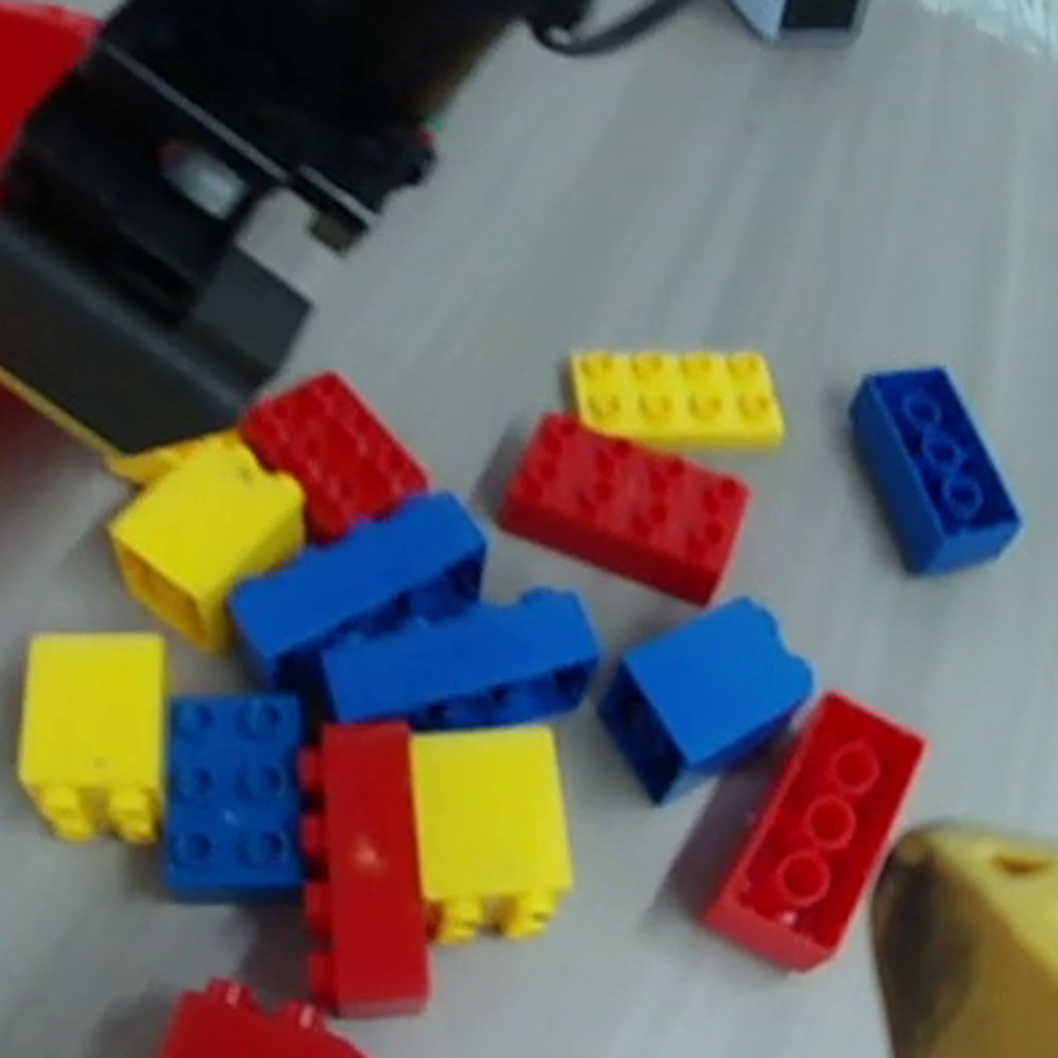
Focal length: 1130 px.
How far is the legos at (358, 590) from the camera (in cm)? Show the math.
Real size ≈ 6.6 cm
Opposite edges: (240, 649), (481, 530)
Size in pixels = √((481 − 240)² + (649 − 530)²) = 269 px
Distance from the camera = focal length × real size / size in pixels = 1130 × 6.6 / 269 = 27.7 cm
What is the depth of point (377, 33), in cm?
19.1
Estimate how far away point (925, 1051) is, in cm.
7.6
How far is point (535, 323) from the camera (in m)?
0.364
